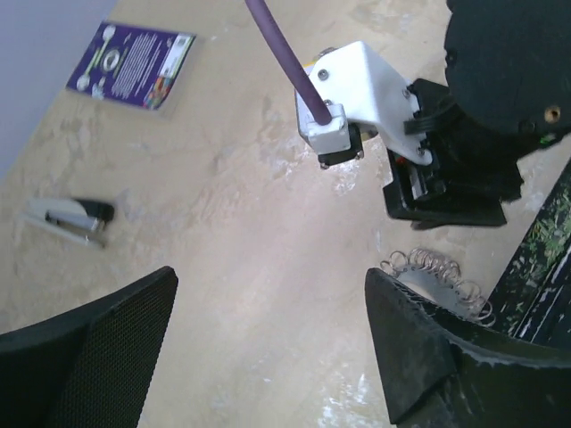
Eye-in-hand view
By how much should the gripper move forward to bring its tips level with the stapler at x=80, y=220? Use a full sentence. Only counting the approach direction, the stapler at x=80, y=220 is forward of the fingertip plane by 23.6 centimetres.
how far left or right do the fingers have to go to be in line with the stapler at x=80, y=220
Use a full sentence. I need to move sideways to line up with the stapler at x=80, y=220, and the move is 27.8 centimetres to the left.
